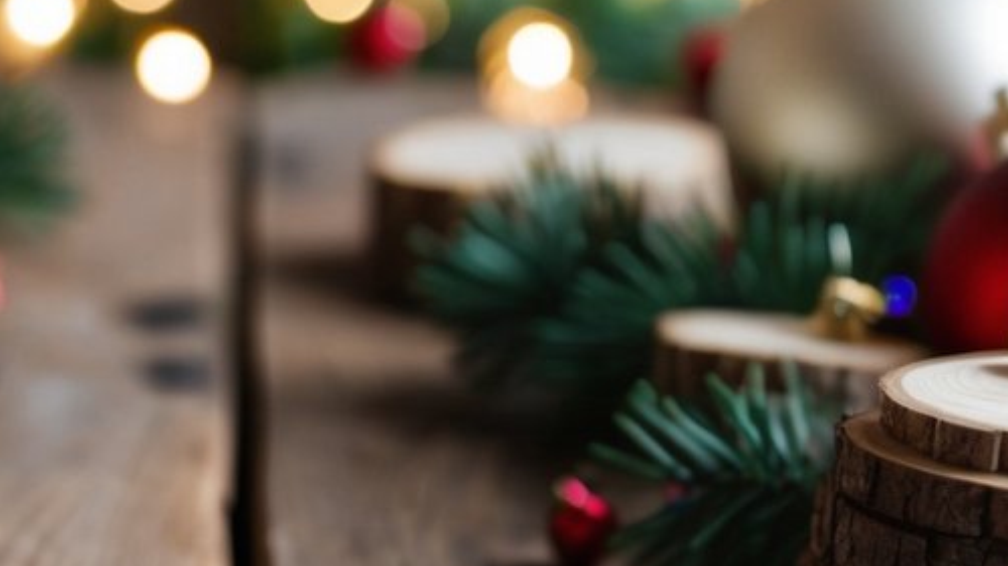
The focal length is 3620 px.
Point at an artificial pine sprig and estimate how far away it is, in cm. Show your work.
Location: (640, 268)
Edge pixels: (434, 311), (932, 214)
Apparent span = sqrt((932 - 434)^2 + (311 - 214)^2) = 507 px
True span: about 10.7 cm
Depth = focal length * true span / apparent span = 3620 * 10.7 / 507 = 76.4 cm
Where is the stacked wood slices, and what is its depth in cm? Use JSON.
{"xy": [986, 524], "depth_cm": 58.1}
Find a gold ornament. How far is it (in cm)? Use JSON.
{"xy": [894, 35], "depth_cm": 75.6}
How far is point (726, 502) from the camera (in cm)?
66.2
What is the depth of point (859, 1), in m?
0.759
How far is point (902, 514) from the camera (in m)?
0.588
